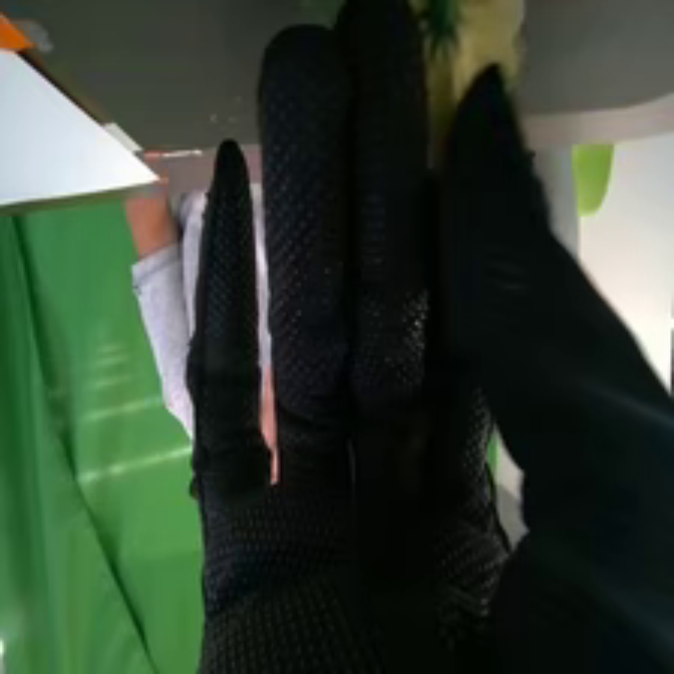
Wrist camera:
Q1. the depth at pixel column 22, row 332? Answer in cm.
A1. Around 84.4 cm.

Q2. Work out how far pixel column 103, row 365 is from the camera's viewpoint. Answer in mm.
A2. Around 919 mm.

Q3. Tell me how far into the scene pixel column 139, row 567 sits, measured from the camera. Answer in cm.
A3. Around 96.8 cm.

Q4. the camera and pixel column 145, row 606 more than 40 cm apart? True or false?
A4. True.

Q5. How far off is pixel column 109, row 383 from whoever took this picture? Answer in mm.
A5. Around 926 mm.

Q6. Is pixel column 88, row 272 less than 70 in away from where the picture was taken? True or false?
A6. True.

